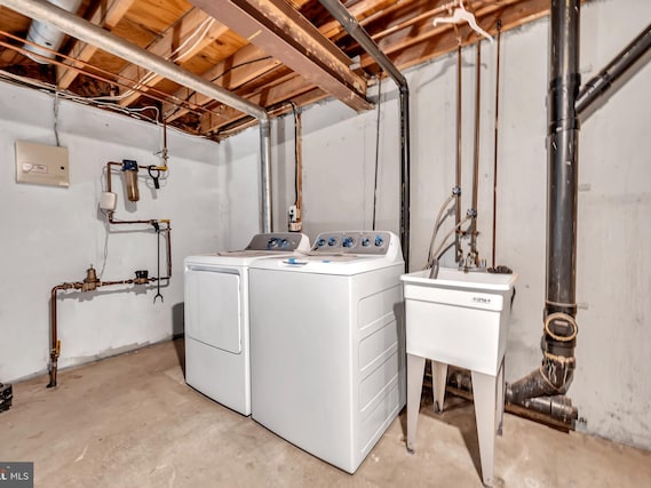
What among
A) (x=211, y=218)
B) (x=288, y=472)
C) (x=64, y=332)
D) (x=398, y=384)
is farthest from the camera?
(x=211, y=218)

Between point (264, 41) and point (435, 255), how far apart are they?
166cm

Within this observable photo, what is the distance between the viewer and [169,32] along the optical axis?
6.64 ft

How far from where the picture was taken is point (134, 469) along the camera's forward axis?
1415mm

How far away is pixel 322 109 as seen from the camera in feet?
8.82

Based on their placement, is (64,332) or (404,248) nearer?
(404,248)

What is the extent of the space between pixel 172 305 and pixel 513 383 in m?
3.16

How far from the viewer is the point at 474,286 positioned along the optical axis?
1.28 meters

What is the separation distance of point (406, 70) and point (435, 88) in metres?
0.30

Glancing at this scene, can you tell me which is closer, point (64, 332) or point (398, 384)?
point (398, 384)

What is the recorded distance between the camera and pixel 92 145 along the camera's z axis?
8.59 ft

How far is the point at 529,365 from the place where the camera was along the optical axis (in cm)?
180

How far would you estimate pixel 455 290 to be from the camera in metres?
1.34

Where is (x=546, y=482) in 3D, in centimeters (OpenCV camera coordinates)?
(99, 107, 134)

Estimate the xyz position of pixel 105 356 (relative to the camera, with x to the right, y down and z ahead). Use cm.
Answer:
(-205, 105, 270)

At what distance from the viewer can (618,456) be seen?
58.6 inches

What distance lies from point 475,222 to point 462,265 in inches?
11.6

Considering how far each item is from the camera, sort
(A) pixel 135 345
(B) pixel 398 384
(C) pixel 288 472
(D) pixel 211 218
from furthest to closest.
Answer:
(D) pixel 211 218, (A) pixel 135 345, (B) pixel 398 384, (C) pixel 288 472

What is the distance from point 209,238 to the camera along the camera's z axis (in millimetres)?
3574

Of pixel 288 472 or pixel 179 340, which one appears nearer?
pixel 288 472

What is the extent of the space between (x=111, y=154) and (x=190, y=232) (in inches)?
41.6

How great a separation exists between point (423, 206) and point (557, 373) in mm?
1219

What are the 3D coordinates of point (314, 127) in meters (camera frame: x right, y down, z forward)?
(-0.11, -1.09, 2.74)
